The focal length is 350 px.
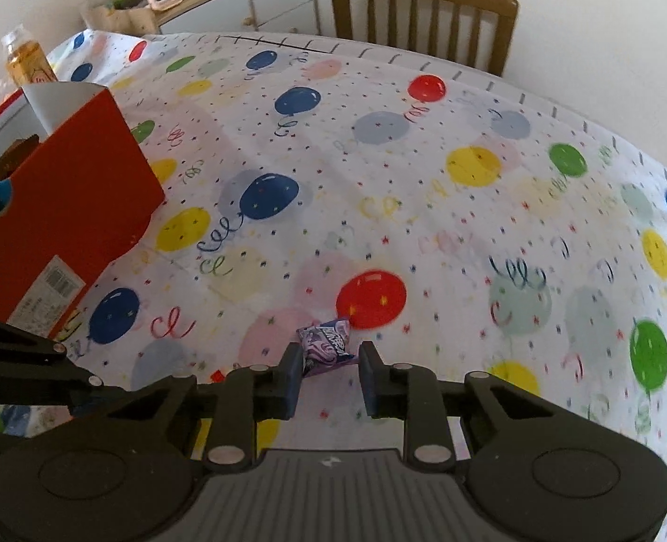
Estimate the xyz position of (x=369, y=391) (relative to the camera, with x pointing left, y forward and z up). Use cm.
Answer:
(-1.1, 9.7, -3.5)

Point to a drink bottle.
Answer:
(26, 57)

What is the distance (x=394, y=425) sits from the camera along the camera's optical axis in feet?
0.515

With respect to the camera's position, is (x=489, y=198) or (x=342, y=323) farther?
(x=489, y=198)

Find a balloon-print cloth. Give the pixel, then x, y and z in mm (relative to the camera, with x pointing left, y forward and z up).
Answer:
(381, 189), at (-33, 237, 56)

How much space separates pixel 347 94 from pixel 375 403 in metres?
0.295

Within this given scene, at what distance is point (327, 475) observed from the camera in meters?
0.052

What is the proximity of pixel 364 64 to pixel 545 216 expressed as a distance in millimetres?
252

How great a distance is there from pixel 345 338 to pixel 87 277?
0.193 metres

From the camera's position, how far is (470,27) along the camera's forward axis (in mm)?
653

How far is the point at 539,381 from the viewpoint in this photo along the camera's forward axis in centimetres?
16.0

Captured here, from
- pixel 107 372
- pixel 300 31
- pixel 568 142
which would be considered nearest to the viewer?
pixel 107 372

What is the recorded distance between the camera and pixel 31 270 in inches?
6.40

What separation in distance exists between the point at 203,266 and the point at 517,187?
22.8 cm

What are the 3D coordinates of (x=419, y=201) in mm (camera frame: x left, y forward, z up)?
(-58, 229, 47)

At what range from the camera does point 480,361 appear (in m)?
0.170

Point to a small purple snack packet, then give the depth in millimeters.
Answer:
[325,340], 146 millimeters

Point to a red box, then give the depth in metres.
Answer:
(59, 208), 0.168 metres

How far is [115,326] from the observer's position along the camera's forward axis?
19.4 centimetres

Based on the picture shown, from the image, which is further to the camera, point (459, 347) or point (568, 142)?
point (568, 142)

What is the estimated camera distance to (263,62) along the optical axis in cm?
36.2
